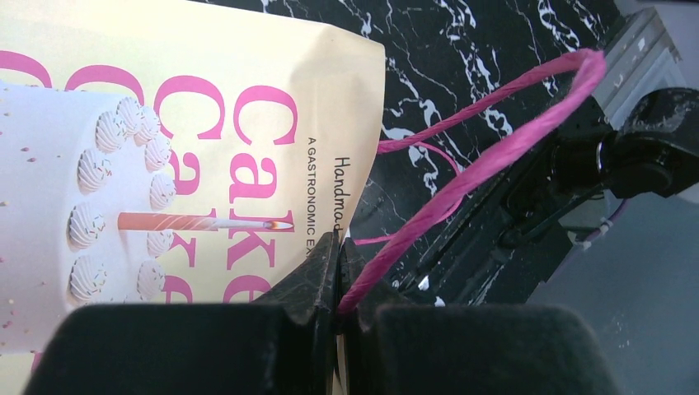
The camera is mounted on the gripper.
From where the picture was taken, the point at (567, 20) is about 436 millimetres away.
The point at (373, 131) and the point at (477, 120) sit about 272 millimetres from each other.
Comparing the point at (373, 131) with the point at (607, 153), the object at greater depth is the point at (607, 153).
